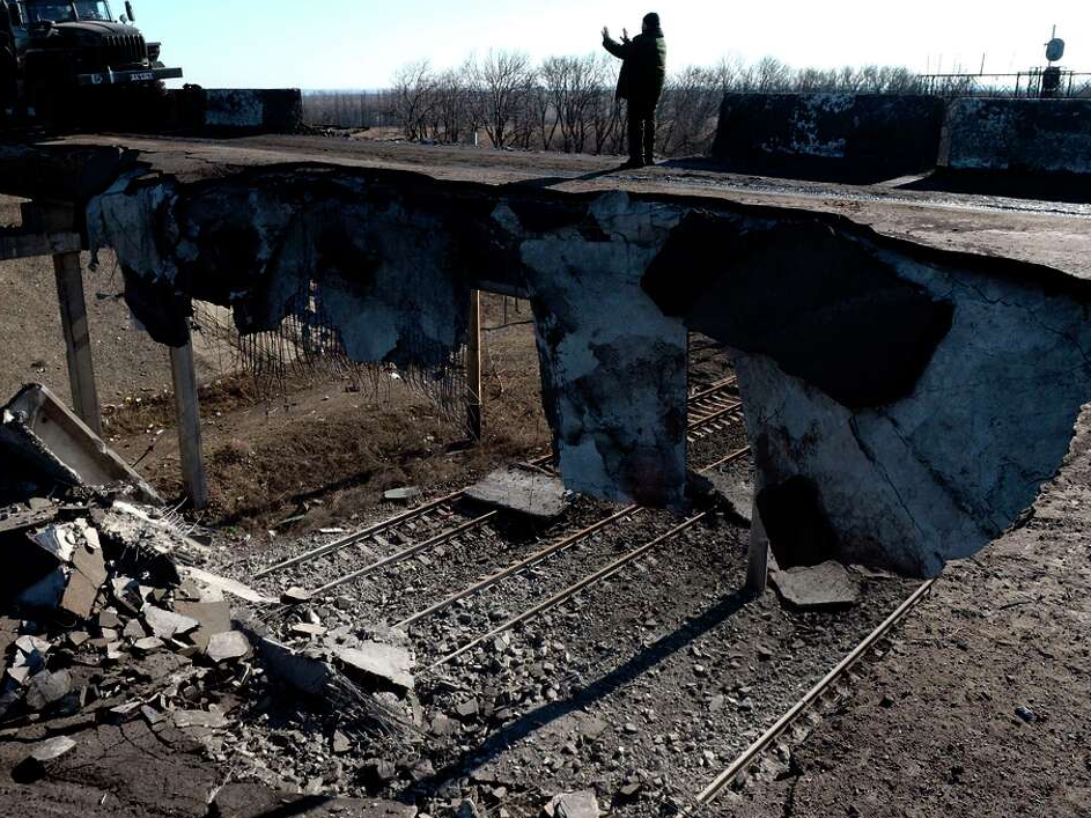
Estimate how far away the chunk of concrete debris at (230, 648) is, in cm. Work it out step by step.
Edge pixels: (203, 650), (251, 647)
Physical size: about 38.9 cm
Apparent size = sqrt((251 - 203)^2 + (650 - 647)^2) = 48 px
Focal length: about 930 px
Distance = focal length * physical size / apparent size = 930 * 38.9 / 48 = 753.7 cm
